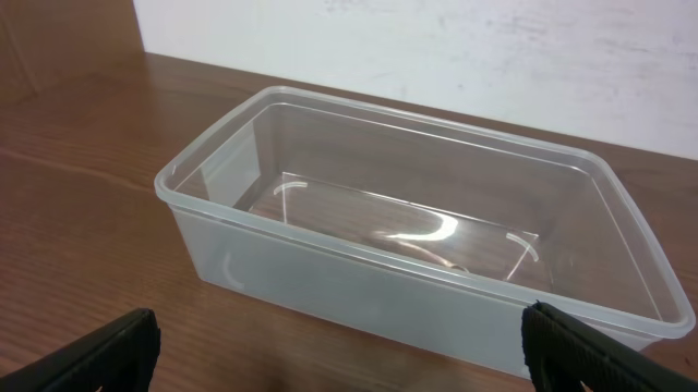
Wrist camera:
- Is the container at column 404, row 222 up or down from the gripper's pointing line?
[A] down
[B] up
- [A] down
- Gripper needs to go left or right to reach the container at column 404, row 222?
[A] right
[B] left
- [A] right
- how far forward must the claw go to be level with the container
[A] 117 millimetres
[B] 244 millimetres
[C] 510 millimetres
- [B] 244 millimetres
